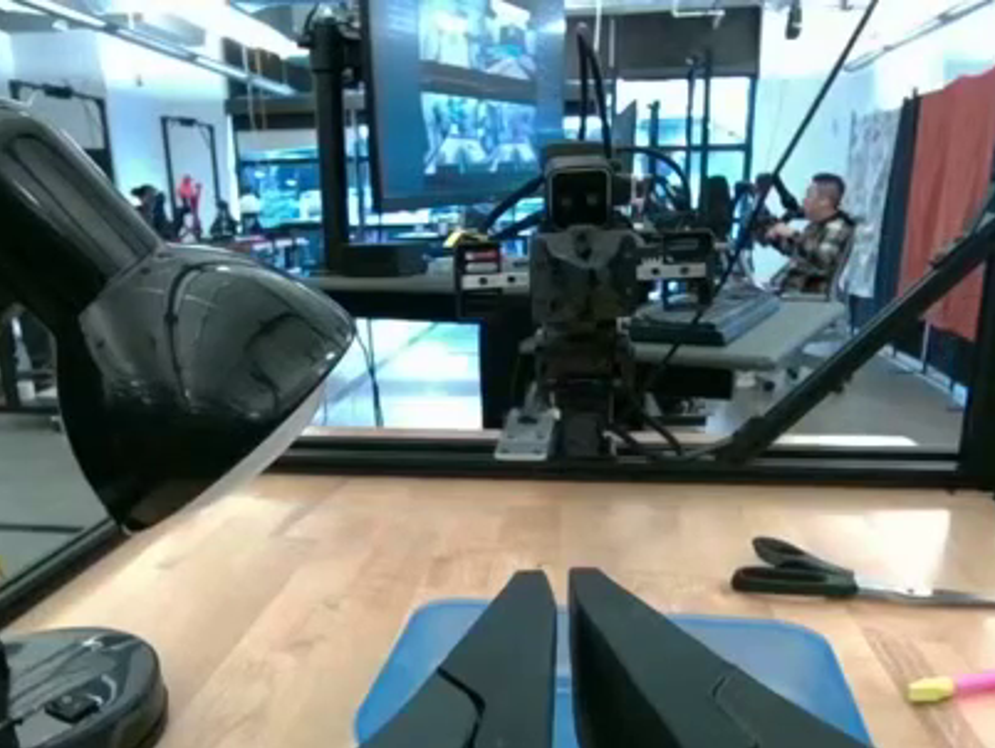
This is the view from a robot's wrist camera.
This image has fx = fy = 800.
**Which side of the black desk lamp located at (201, 345) is the pink pen located at (939, 689) on in the image, left or right?**
right

**Which direction on screen, down or up, brings the pink pen located at (939, 689) to the black desk lamp located at (201, 345)?**
up

**If the gripper travels 40 centimetres the way it's pointing, do its fingertips stop short of the point level with the black desk lamp located at (201, 345)?**
no

